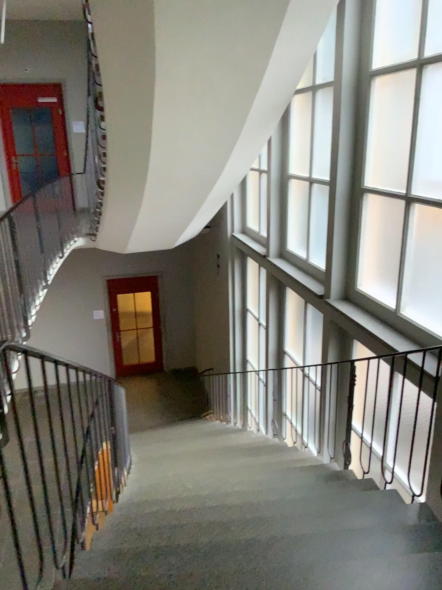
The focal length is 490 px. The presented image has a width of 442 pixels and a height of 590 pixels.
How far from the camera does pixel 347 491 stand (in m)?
2.88

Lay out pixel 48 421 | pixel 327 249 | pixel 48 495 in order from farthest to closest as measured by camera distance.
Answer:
1. pixel 327 249
2. pixel 48 495
3. pixel 48 421

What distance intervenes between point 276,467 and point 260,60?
299 cm

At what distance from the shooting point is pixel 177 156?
4531 mm

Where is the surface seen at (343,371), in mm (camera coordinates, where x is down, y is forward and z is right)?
(618, 3672, 922)

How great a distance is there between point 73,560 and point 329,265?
300cm

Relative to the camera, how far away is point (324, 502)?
2648 mm

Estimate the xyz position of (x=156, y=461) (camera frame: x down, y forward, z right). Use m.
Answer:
(1.53, 4.36, -0.57)

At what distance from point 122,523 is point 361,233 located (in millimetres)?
2839

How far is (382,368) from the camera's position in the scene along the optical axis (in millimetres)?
2850

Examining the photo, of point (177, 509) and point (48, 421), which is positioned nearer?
point (48, 421)

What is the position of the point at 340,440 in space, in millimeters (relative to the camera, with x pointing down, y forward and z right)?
(1102, 3564, 878)

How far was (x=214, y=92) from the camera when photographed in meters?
3.61

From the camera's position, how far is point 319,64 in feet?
12.3

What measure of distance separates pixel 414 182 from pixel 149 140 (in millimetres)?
2169

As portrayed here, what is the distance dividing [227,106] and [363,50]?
1093mm

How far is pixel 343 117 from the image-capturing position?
3848 millimetres

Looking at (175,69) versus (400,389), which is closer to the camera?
(400,389)

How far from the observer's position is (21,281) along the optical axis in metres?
3.78

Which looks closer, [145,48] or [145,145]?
[145,48]

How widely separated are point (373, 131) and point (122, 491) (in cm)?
323

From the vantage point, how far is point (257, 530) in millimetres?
2232

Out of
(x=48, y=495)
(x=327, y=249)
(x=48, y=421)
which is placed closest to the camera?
(x=48, y=421)
